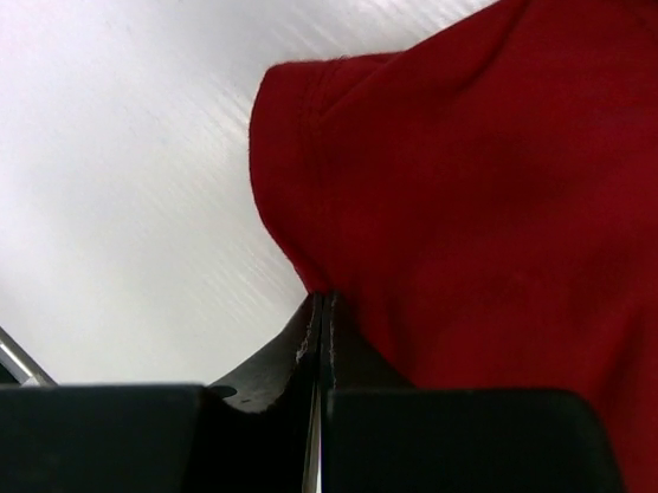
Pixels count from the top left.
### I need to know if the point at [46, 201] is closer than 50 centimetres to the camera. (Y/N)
Y

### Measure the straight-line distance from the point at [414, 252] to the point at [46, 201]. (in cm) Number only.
15.5

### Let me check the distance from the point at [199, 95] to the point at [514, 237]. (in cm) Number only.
11.7

